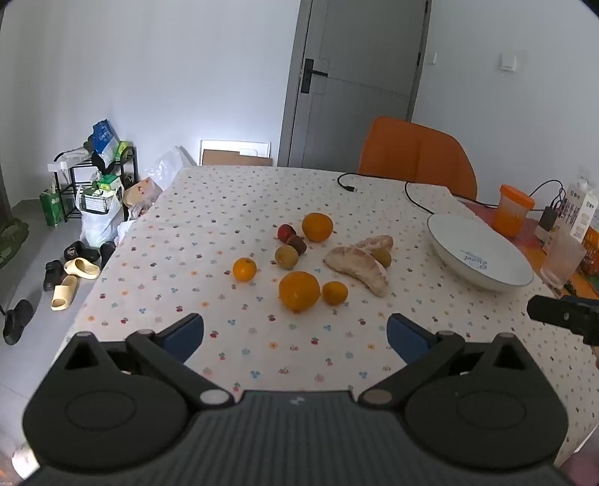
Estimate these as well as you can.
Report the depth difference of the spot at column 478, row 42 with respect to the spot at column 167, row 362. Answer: It's 33 inches farther away.
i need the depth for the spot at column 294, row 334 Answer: Estimated at 10 inches.
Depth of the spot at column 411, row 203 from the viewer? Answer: Estimated at 22 inches.
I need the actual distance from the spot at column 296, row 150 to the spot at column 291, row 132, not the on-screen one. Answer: 5 inches
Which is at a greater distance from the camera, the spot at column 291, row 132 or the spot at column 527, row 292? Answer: The spot at column 291, row 132 is the more distant one.
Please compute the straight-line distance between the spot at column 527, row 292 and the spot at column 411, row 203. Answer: Estimated: 12 inches.
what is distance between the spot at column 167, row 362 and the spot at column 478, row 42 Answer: Around 67 inches.
